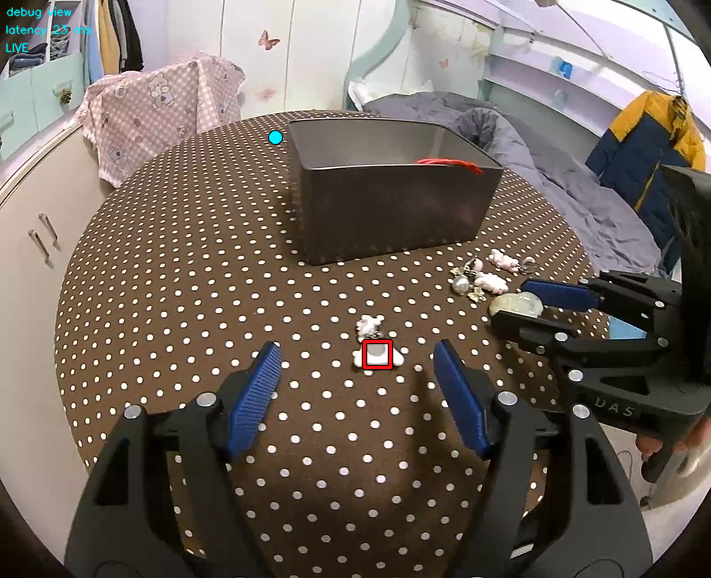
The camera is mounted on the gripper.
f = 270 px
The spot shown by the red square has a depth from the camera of 0.130 m.
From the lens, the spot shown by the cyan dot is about 0.321 m away.
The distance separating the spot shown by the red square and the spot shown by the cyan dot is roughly 0.316 m.
